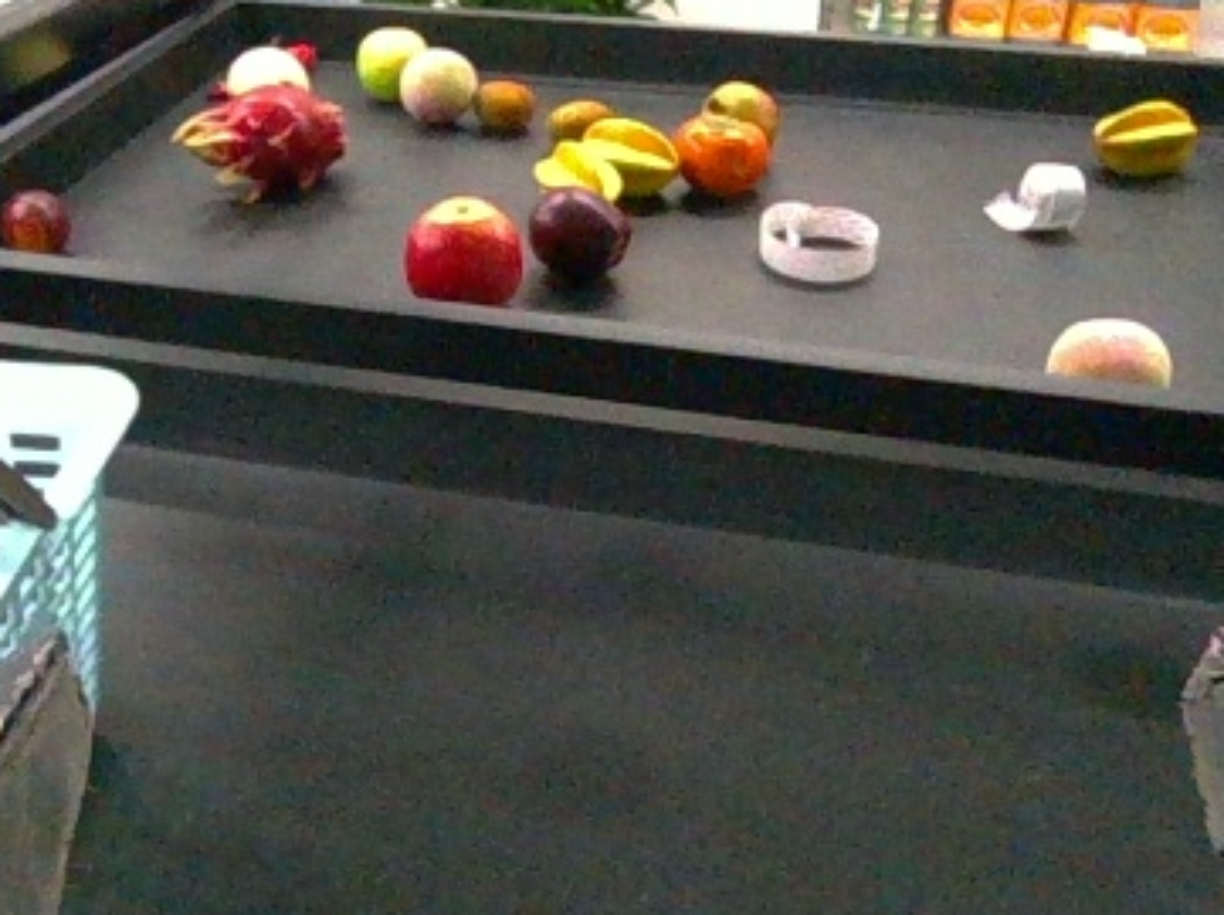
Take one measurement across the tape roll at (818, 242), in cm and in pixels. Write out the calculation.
Physical span: about 9.7 cm
Edge pixels: (756, 238), (877, 255)
Apparent span = sqrt((877 - 756)^2 + (255 - 238)^2) = 122 px
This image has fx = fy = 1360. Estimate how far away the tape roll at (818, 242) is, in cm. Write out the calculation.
Distance from the camera = focal length * physical span / apparent span = 1360 * 9.7 / 122 = 108.1 cm
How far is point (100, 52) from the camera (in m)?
1.430
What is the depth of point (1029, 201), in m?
1.148
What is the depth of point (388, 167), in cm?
125.5
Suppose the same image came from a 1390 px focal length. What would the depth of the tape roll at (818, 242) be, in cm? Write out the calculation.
Distance from the camera = focal length * physical span / apparent span = 1390 * 9.7 / 122 = 110.5 cm
